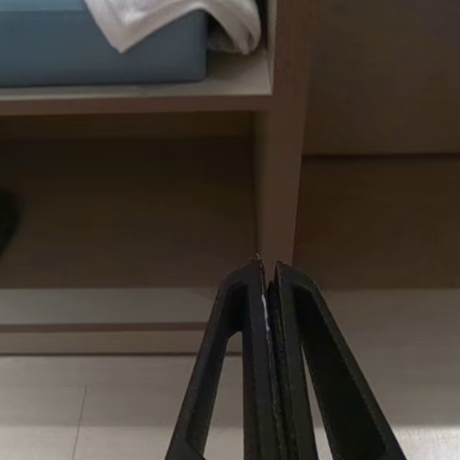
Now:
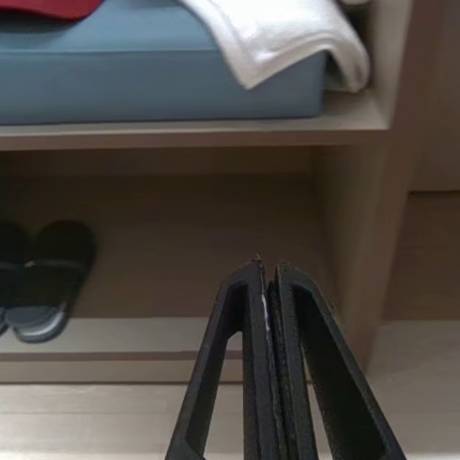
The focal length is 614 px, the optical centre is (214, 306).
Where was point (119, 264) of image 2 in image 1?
[40, 232]
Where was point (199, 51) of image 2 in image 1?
[68, 11]
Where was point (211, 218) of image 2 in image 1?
[140, 183]
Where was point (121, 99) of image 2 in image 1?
out of view
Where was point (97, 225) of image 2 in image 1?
[22, 192]
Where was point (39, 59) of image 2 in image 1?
out of view
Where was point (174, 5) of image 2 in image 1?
out of view
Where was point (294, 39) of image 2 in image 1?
out of view
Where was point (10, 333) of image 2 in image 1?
out of view
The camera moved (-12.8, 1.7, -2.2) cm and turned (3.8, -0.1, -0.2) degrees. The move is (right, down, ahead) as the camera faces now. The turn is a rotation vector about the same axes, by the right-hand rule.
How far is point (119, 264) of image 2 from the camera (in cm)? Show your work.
Match in image 1: (40, 232)
Lens distortion: small
Corrected for the turn = (40, 232) rotated by (-3.8, 0.1, 0.2) degrees = (42, 272)
Shift in x = 42 - 119 = -77 px
Pixels from centre = 42 - 214 = -172 px
Depth = (focal length * move right - pixels from centre * move ahead) / shift = (614 * (-12.8) - (-172) * (-2.2)) / (-77) = (-7859.2 - 378.4) / (-77) = -8237.6 / (-77) = 107.0 cm
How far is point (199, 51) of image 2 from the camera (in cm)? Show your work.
Match in image 1: (68, 11)
Lens distortion: small
Corrected for the turn = (68, 11) rotated by (-3.8, 0.1, 0.2) degrees = (74, 59)
Shift in x = 74 - 199 = -125 px
Pixels from centre = 74 - 214 = -140 px
Depth = (focal length * move right - pixels from centre * move ahead) / shift = (614 * (-12.8) - (-140) * (-2.2)) / (-125) = (-7859.2 - 308) / (-125) = -8167.2 / (-125) = 65.3 cm
